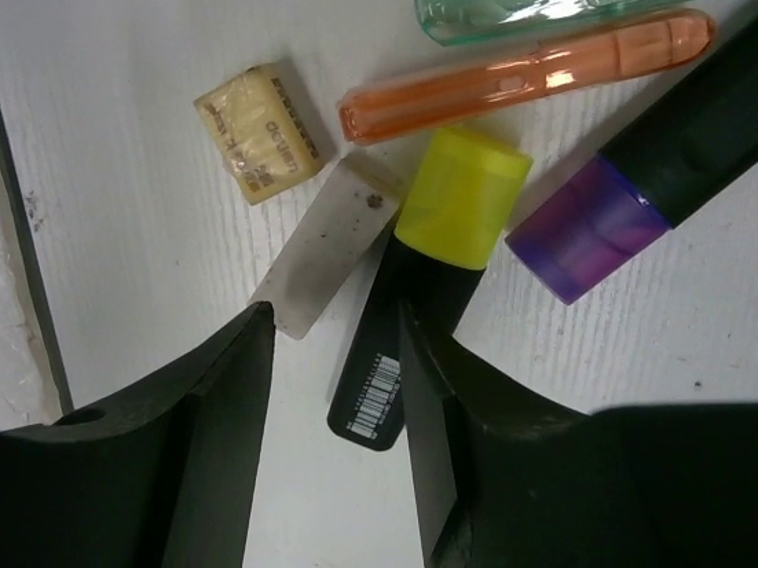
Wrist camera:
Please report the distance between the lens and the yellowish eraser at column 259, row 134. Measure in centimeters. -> Close to 14.3 cm.
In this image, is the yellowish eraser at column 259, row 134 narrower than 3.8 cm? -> yes
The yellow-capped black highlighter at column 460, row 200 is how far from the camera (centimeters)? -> Depth: 13.9 cm.
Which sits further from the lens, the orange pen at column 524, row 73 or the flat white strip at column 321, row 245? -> The flat white strip is the farther one.
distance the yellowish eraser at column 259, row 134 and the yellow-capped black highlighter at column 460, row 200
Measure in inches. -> It comes to 2.2 in.
